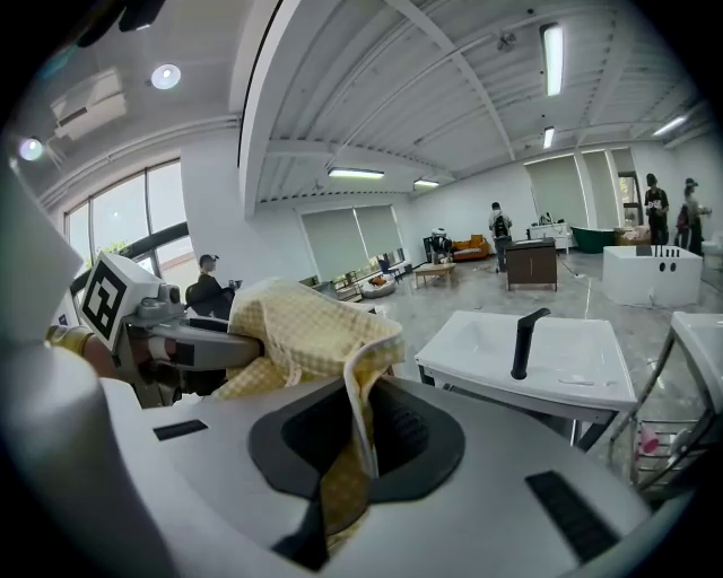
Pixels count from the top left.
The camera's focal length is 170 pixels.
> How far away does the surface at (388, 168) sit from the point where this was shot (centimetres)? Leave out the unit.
332.3
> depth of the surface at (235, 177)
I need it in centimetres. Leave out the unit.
273.0
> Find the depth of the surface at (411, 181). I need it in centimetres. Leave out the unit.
441.5
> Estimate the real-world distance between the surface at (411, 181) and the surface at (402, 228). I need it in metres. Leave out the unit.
1.673
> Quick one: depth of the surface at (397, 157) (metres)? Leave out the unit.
2.833
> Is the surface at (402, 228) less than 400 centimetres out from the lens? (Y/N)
N.
